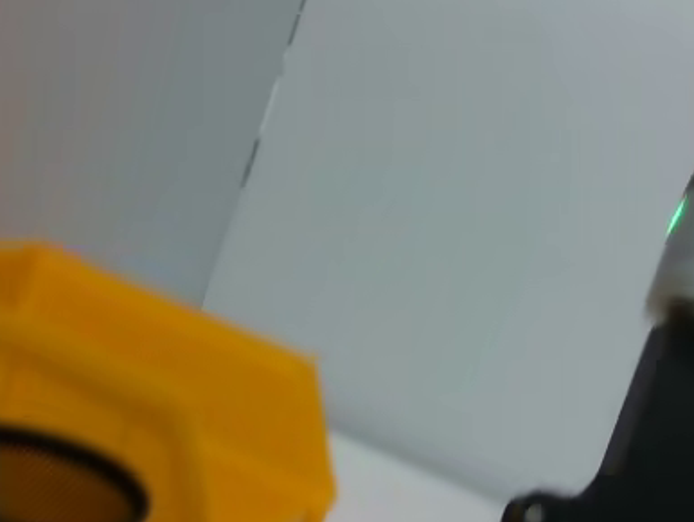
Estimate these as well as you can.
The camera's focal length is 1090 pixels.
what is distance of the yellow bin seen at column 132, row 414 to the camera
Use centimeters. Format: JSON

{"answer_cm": 45.2}

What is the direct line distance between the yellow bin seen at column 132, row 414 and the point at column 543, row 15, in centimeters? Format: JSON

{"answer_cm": 53.5}

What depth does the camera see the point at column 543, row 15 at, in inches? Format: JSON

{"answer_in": 33.7}

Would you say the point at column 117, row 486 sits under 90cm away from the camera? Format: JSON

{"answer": true}

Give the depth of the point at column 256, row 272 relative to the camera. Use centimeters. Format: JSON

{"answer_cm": 92.8}

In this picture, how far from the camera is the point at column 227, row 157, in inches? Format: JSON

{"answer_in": 34.7}

